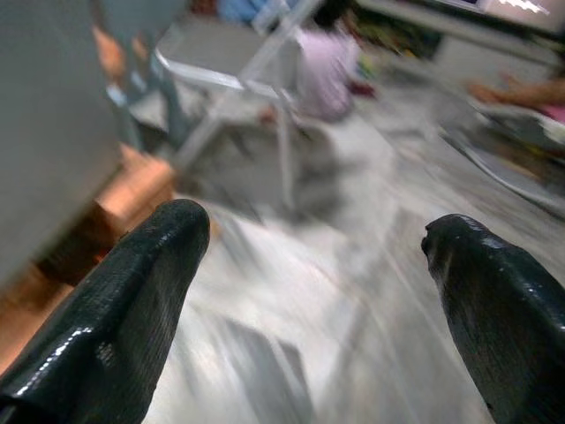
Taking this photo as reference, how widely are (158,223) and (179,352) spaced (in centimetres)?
81.9

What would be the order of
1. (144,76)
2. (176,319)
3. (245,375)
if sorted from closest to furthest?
1. (176,319)
2. (245,375)
3. (144,76)

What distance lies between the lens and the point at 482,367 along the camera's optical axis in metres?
0.077

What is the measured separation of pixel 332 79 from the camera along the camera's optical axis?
1.358 meters

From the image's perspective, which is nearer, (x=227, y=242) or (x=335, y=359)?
(x=335, y=359)

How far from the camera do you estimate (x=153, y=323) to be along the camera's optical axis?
7.0cm

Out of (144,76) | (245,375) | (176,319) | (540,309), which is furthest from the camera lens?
(144,76)

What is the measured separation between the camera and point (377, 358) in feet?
2.829

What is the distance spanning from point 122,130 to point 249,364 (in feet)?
2.320

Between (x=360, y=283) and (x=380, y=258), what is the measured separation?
4.64 inches

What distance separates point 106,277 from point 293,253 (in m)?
0.978

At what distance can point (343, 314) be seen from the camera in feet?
3.037

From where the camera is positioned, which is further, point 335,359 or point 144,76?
point 144,76

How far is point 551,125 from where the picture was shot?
125.1 cm

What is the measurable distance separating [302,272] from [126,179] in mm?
518

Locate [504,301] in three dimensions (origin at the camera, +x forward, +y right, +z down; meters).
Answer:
(0.069, 0.044, 0.018)

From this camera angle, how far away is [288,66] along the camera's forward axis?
3.036 feet

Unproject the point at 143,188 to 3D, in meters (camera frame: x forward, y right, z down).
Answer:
(0.862, -0.336, -0.049)

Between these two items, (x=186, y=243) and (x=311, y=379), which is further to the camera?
(x=311, y=379)

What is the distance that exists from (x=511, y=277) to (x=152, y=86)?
1.110 metres

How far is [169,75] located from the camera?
874 millimetres

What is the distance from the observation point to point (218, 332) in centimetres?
84.8

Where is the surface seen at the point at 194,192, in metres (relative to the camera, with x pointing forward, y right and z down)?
(1.138, -0.279, -0.053)
